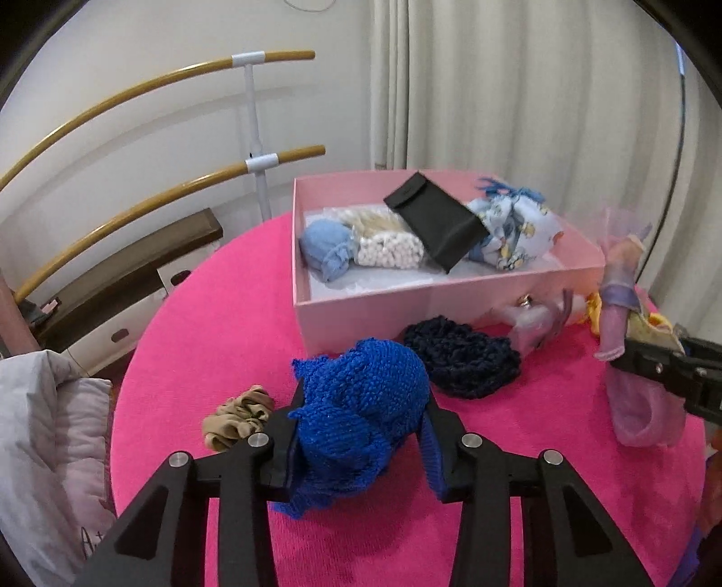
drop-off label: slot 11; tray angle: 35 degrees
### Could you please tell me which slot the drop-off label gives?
Slot 11.

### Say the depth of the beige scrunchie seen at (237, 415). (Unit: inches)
5.3 inches

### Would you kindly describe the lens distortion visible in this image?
Wide-angle, fisheye-like curvature with dark corners.

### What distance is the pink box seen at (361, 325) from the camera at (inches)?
6.5 inches

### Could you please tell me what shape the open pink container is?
It is a shallow rectangular box with low, straight sides.

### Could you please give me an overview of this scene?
A bright pink surface holds an open pink box with several small soft items and a black pouch inside. In front of it, black gripper jaws are around a bright blue knitted item, with a tan scrunchie and a dark crocheted piece nearby. Wooden rails, a pale wall and light curtains are in the background, and another black gripper is at the right beside some sheer purple fabric.

